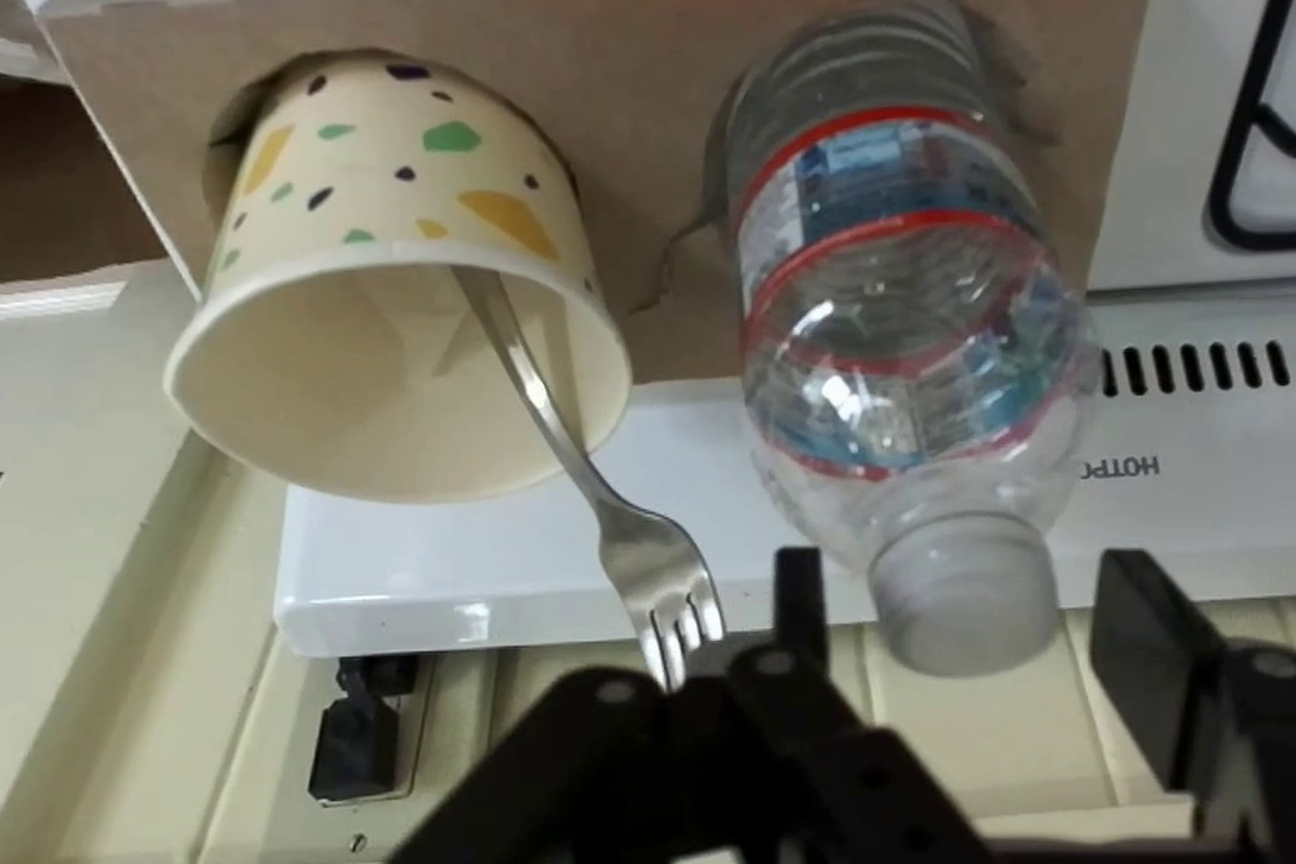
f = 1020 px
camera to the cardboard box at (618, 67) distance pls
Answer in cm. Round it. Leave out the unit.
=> 21
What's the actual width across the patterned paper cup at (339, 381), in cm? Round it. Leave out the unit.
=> 8
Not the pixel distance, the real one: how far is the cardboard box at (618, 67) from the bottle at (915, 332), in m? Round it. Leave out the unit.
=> 0.10
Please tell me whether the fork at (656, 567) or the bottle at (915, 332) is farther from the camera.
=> fork
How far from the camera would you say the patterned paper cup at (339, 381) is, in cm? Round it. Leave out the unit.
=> 24
